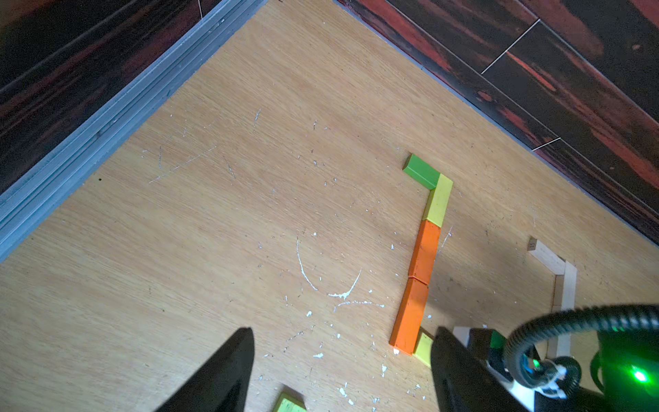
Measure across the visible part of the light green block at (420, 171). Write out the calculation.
Real size ≈ 6.3 cm
Edge pixels: (406, 161), (437, 183)
Apparent size = √((437 − 406)² + (183 − 161)²) = 38 px
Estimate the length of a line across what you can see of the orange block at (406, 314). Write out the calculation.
Real size ≈ 3.5 cm
Edge pixels: (397, 312), (422, 319)
Apparent size = √((422 − 397)² + (319 − 312)²) = 26 px
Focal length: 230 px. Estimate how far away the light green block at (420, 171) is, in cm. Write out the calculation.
Distance = focal length × real size / apparent size = 230 × 6.3 / 38 = 38.1 cm
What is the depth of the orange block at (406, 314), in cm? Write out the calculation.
Distance = focal length × real size / apparent size = 230 × 3.5 / 26 = 31.0 cm
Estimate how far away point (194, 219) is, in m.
0.272
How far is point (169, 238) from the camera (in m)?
0.259
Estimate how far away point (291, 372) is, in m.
0.264
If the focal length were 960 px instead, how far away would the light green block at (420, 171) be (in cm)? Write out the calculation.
Distance = focal length × real size / apparent size = 960 × 6.3 / 38 = 159.2 cm
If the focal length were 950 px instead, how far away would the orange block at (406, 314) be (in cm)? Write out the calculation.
Distance = focal length × real size / apparent size = 950 × 3.5 / 26 = 127.9 cm
